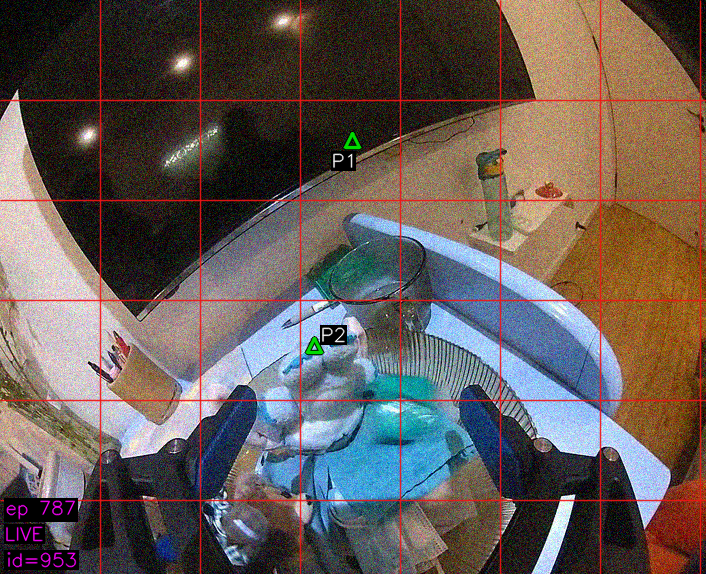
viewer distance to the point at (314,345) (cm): 15.7
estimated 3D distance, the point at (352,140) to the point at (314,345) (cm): 30.4
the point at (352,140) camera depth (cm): 32.1
